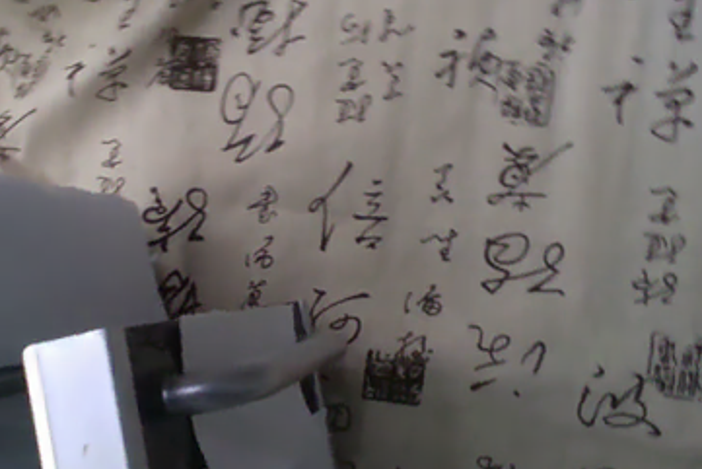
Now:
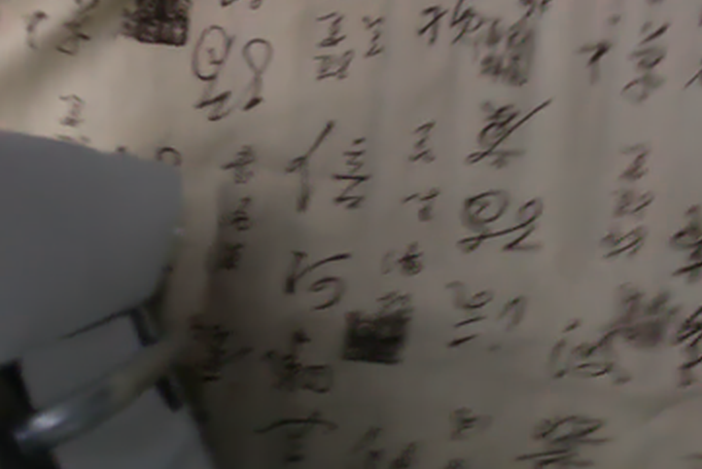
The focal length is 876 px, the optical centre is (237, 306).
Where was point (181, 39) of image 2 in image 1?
[211, 86]
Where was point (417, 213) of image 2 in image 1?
[436, 253]
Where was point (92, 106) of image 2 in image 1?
[127, 149]
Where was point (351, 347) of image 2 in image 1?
[369, 386]
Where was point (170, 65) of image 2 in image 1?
[199, 110]
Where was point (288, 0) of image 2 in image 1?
[310, 47]
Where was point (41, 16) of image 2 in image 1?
[80, 66]
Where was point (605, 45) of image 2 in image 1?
[631, 85]
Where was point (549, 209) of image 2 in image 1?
[573, 252]
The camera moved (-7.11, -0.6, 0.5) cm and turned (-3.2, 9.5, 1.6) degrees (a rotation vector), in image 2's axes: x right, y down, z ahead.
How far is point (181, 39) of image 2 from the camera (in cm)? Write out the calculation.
Same point in image 1: (211, 86)
Lens distortion: small
Corrected for the turn = (211, 86) rotated by (3.2, -9.5, -1.6) degrees = (55, 31)
Shift in x = 55 − 181 = -126 px
Pixels from centre = 55 − 237 = -182 px
Depth = (focal length × move right − pixels from centre × move ahead) ÷ shift = (876 × (-7.11) − (-182) × 0.5) ÷ (-126) = (-6228.36 − (-91)) ÷ (-126) = -6137.36 ÷ (-126) = 48.7 cm
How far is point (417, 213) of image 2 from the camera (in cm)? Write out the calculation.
Same point in image 1: (436, 253)
Lens distortion: small
Corrected for the turn = (436, 253) rotated by (3.2, -9.5, -1.6) degrees = (286, 202)
Shift in x = 286 − 417 = -131 px
Pixels from centre = 286 − 237 = 49 px
Depth = (focal length × move right − pixels from centre × move ahead) ÷ shift = (876 × (-7.11) − 49 × 0.5) ÷ (-131) = (-6228.36 − 24.5) ÷ (-131) = -6252.86 ÷ (-131) = 47.7 cm
